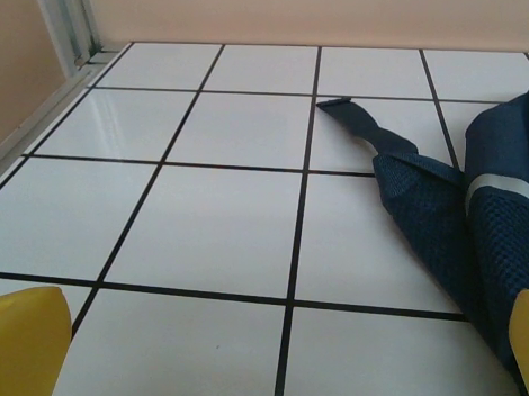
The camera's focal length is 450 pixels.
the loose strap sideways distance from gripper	Right by 6.0 cm
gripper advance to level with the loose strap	24.3 cm
